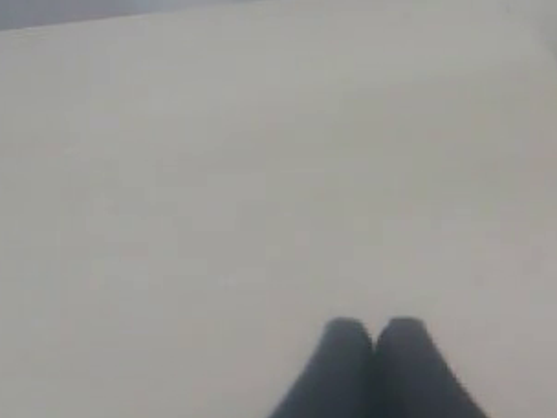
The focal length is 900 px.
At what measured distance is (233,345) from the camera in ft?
1.287

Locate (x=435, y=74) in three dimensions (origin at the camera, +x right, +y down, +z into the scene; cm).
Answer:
(9.9, -8.5, 56.2)

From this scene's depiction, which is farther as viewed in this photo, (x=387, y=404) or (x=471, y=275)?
(x=471, y=275)

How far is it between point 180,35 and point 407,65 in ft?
0.563

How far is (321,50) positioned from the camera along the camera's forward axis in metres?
0.607

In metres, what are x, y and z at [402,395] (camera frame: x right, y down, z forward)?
(0.013, 0.020, 0.097)

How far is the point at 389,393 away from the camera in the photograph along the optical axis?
0.098 m

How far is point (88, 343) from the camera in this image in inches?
16.03

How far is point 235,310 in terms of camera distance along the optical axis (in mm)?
410

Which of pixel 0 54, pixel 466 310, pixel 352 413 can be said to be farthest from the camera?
pixel 0 54

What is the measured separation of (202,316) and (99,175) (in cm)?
13.9

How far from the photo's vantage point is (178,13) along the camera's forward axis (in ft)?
2.230

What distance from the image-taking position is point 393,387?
3.90 inches

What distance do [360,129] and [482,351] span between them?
18.7 centimetres

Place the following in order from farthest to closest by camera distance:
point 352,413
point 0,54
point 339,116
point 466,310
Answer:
1. point 0,54
2. point 339,116
3. point 466,310
4. point 352,413

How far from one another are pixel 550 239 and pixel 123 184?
9.05 inches

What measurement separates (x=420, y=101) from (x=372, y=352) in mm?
446

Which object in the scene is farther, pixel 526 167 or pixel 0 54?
pixel 0 54

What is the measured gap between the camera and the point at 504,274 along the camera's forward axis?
40.3 cm

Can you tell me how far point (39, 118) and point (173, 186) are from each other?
12.6 centimetres

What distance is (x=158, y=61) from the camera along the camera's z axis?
617 mm

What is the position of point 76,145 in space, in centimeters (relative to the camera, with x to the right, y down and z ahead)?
(-11.7, -3.7, 54.2)

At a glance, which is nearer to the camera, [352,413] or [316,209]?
[352,413]
